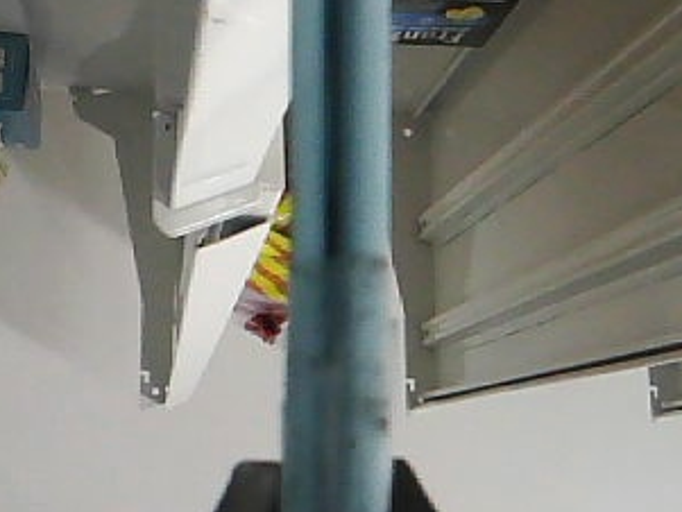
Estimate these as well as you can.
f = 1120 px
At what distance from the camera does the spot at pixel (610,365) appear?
approximately 0.74m
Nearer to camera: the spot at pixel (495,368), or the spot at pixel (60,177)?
the spot at pixel (495,368)
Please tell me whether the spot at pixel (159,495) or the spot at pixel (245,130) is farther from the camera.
the spot at pixel (159,495)
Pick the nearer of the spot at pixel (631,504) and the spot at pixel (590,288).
the spot at pixel (590,288)
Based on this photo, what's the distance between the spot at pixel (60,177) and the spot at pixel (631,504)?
approximately 0.83m
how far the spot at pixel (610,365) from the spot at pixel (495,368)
approximately 0.34m
